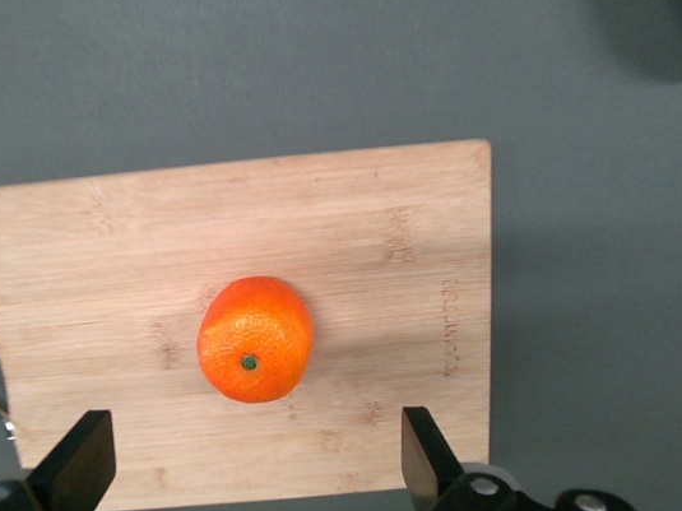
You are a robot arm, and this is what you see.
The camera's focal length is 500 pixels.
> If both were moved onto an empty tray, which would take up less of its surface, the orange at (254,343) or the wooden cutting board at (96,273)?
The orange
> If I'm setting the wooden cutting board at (96,273) down, will it need more room than the orange at (254,343)?
Yes
> Panning which way, right or left, would be a mistake if you want the wooden cutting board at (96,273) centred in the shot?
Right
